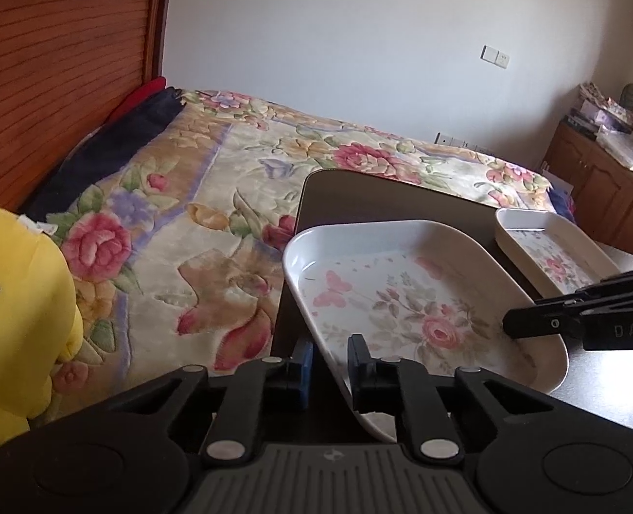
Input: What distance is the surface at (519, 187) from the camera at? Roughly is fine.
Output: 1.2 m
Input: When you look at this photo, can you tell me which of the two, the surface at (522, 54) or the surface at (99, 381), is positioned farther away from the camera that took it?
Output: the surface at (522, 54)
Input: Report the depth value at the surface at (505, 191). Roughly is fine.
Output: 1.1 m
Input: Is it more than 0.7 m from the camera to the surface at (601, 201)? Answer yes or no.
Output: yes
